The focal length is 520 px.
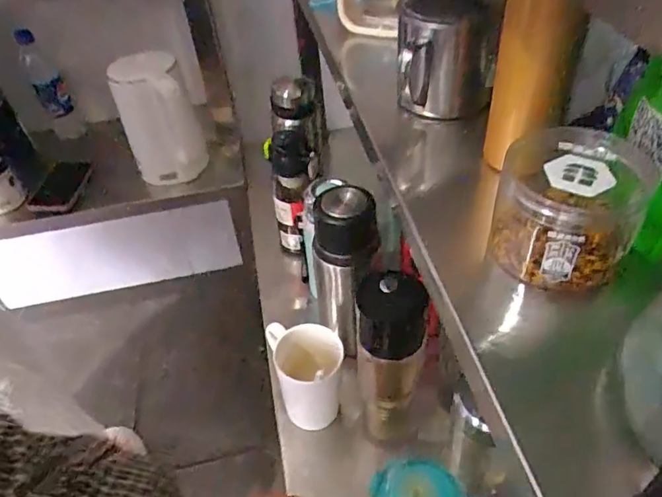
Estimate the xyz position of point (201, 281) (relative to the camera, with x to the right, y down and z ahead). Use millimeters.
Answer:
(-353, 89, 1425)

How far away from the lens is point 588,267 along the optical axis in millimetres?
321

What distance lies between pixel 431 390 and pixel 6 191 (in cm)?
83.7

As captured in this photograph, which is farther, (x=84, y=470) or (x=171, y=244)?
(x=171, y=244)

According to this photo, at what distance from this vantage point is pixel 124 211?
0.990 metres

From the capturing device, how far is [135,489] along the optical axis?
1.003 ft

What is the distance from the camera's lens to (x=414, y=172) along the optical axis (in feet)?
1.801

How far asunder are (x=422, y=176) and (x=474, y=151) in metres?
0.071

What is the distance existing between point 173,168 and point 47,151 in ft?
1.179

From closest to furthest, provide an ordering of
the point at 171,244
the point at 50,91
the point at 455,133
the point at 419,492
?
the point at 419,492, the point at 455,133, the point at 50,91, the point at 171,244

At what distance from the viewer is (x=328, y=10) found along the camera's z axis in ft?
2.284

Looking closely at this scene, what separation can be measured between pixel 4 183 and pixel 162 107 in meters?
0.336

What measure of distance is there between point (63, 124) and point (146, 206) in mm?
297

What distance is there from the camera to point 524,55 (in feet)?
1.358

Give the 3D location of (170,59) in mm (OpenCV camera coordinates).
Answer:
(-282, -333, 918)

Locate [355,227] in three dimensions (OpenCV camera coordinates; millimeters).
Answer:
(26, -23, 569)

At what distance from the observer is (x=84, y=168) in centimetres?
114.8

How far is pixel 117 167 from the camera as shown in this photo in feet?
3.840

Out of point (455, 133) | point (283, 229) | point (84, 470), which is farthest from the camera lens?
point (283, 229)

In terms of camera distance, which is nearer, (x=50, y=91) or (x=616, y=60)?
(x=616, y=60)

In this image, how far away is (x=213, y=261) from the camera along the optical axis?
138.0 cm

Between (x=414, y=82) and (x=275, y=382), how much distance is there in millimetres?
410
